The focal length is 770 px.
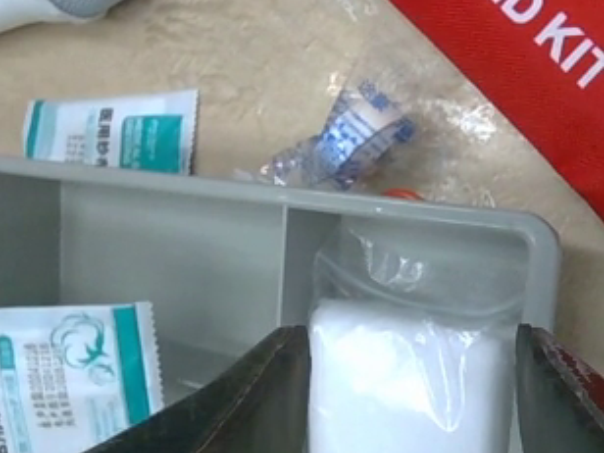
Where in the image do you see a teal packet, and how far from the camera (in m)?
(110, 130), 0.361 m

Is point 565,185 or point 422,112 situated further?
point 422,112

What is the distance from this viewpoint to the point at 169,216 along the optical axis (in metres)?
0.344

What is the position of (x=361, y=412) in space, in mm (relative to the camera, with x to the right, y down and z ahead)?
(19, 59, 244)

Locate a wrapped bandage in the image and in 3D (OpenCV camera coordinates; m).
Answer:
(352, 138), at (0.018, -0.030, 0.269)

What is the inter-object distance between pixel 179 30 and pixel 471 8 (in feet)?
0.479

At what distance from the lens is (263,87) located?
0.325 metres

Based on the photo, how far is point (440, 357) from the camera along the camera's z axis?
9.10 inches

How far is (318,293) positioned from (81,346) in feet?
0.248

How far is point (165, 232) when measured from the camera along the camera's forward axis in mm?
345

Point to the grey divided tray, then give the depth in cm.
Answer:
(548, 259), 20.2 cm

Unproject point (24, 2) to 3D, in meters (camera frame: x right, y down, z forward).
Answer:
(-0.116, -0.094, 0.348)

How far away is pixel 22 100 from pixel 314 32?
164mm

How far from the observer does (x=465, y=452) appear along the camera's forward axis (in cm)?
22.7

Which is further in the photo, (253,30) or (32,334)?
(253,30)

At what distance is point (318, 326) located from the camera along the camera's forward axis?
0.253 meters

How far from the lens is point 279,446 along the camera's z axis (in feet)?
0.395

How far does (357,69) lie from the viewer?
30.3 cm

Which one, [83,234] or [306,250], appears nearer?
[306,250]

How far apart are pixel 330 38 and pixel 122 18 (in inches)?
4.34
